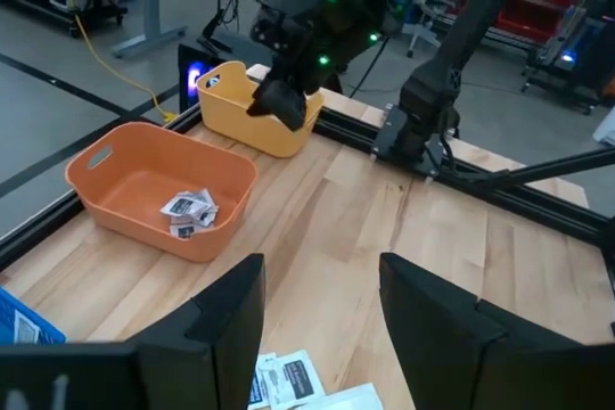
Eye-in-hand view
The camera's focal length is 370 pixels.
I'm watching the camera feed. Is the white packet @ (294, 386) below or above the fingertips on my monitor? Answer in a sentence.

The white packet @ (294, 386) appears below the fingertips in the picture.

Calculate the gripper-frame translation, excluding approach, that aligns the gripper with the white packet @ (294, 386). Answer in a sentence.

The planar move that aligns the end effector with the white packet @ (294, 386) is 1 centimeter to the left and 24 centimeters down.

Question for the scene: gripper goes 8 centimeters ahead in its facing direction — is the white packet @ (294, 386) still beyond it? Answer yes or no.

Yes

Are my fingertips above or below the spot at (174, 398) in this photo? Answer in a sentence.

In the photo, the fingertips are above the spot at (174, 398).

